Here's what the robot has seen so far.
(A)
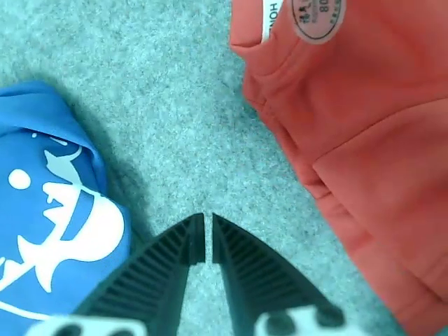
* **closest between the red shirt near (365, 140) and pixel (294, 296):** Pixel (294, 296)
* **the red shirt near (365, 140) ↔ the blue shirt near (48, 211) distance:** 174 mm
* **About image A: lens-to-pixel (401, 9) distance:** 152 mm
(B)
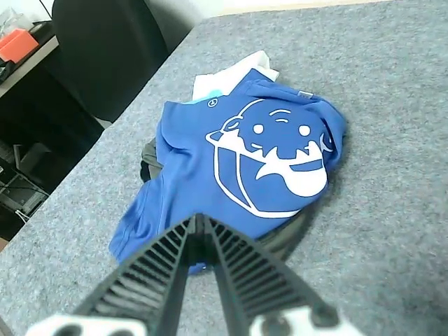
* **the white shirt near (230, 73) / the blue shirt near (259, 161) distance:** 175 mm
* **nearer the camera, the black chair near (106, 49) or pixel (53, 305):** Pixel (53, 305)
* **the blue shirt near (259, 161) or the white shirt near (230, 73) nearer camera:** The blue shirt
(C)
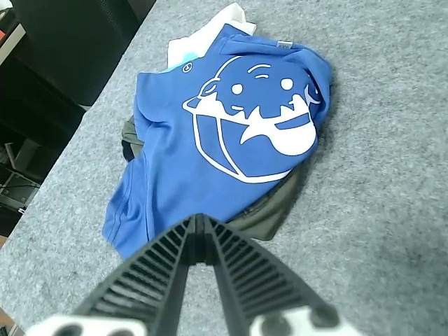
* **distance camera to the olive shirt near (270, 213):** 257 mm
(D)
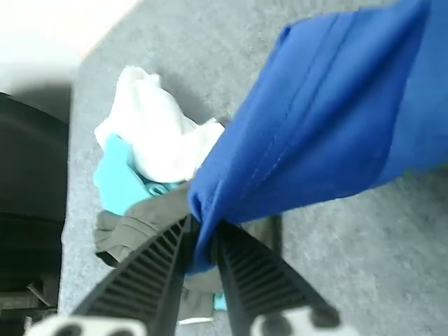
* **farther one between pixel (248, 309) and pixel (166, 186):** Pixel (166, 186)
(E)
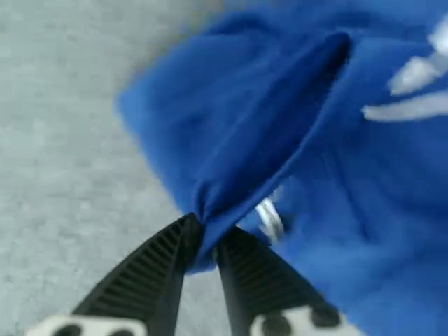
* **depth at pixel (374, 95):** 156 mm
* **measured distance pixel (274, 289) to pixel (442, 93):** 130 mm
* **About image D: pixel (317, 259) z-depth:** 219 mm
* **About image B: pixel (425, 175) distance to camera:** 282 mm
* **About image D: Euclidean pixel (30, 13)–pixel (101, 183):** 353 mm
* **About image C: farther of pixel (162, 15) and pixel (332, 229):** Pixel (162, 15)
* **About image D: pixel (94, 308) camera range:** 80 mm
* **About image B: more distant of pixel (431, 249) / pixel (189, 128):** Pixel (189, 128)
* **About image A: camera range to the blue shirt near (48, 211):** 175 mm
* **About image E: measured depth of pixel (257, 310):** 82 mm
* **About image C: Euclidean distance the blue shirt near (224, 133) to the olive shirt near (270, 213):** 77 mm
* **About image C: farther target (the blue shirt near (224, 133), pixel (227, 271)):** The blue shirt near (224, 133)
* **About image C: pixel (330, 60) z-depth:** 323 mm
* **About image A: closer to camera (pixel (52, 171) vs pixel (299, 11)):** Pixel (299, 11)
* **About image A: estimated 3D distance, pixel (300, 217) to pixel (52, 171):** 145 mm
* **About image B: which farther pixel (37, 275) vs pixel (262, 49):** Pixel (262, 49)
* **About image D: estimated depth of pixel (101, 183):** 343 mm
